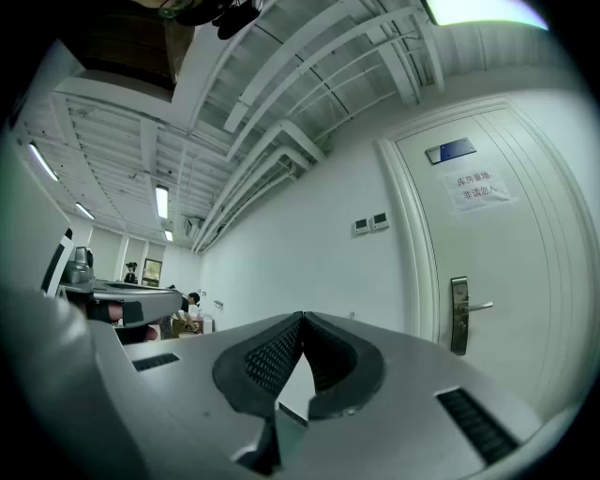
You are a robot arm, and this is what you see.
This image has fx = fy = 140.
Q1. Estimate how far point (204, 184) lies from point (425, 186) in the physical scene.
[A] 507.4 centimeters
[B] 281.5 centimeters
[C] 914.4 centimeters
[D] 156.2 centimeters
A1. [B]

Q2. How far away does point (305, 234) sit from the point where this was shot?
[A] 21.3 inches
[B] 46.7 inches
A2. [B]

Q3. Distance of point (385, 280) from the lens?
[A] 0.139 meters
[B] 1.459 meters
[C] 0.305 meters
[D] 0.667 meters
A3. [D]

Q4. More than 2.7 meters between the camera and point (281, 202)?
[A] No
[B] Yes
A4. [A]

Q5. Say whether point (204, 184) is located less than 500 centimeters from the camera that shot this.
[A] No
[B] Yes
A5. [B]

